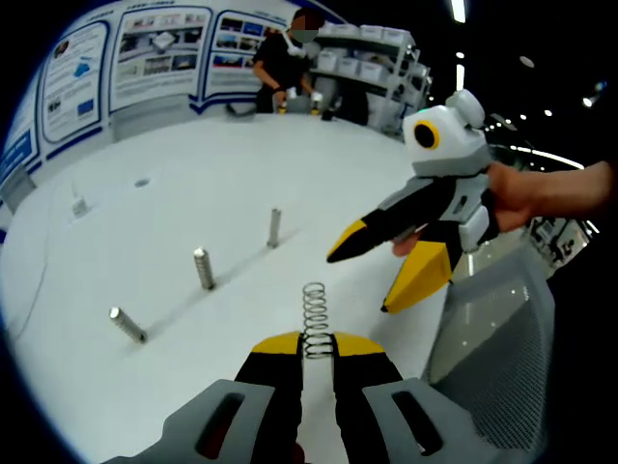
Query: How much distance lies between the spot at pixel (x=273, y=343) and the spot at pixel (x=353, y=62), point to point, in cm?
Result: 277.1 cm
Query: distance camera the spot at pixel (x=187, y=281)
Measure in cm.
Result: 21.0 cm
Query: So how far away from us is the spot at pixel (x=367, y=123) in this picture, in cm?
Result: 203.2 cm
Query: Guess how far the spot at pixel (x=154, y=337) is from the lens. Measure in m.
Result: 0.147 m
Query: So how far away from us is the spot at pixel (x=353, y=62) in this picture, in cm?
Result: 176.6 cm
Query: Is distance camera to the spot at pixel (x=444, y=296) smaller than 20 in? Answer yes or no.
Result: Yes
